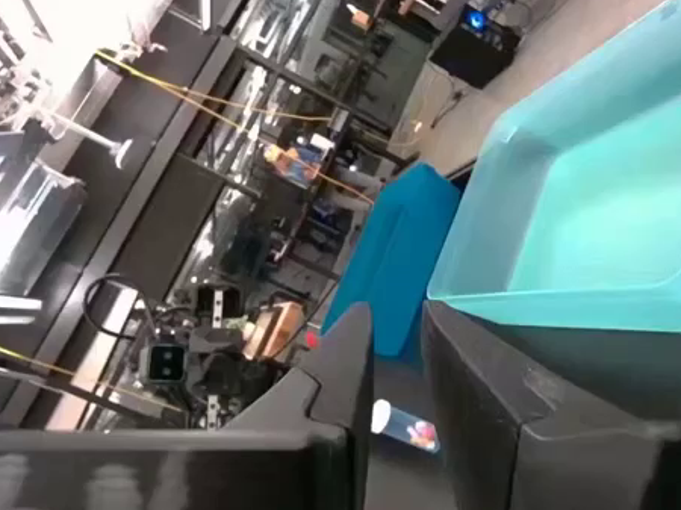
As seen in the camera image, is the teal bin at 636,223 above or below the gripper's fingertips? Above
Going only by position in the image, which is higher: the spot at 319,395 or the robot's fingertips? The robot's fingertips
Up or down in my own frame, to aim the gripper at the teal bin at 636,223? Down
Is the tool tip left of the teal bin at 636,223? Yes
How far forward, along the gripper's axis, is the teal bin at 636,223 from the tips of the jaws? 20.6 centimeters
